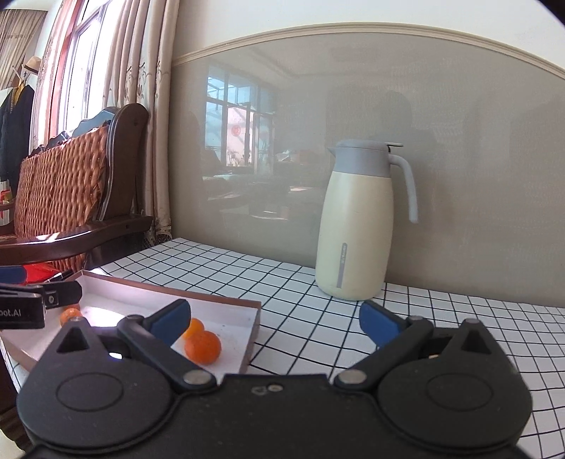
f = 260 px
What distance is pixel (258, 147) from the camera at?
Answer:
60.3 centimetres
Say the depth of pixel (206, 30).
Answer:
58.3 centimetres
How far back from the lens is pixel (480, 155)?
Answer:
39.2 centimetres
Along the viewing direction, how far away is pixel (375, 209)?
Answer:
40.1 centimetres
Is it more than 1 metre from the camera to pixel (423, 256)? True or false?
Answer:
false
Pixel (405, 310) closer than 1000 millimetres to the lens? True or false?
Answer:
true
